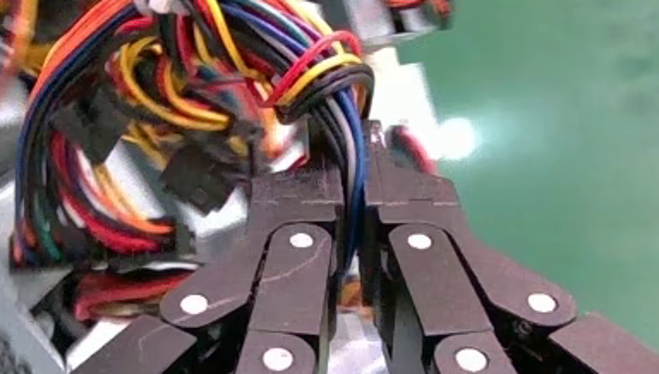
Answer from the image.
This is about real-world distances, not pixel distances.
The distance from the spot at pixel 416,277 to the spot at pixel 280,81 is 5.2 centimeters.
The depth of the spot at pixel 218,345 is 10.1 centimeters.
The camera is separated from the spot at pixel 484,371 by 8.9 centimeters.
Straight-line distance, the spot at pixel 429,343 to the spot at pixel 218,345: 2.8 centimeters.
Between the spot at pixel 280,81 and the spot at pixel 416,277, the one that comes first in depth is the spot at pixel 416,277.
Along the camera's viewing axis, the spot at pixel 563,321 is 9.9 centimeters out.
